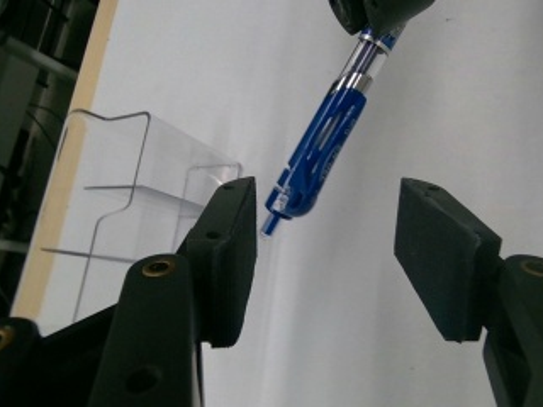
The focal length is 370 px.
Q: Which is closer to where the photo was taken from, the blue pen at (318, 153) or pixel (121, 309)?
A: pixel (121, 309)
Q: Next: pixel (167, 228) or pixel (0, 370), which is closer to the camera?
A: pixel (0, 370)
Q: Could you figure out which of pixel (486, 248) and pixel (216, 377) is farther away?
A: pixel (216, 377)
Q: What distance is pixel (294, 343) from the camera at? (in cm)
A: 22.4 cm
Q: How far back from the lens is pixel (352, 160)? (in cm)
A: 23.2 cm
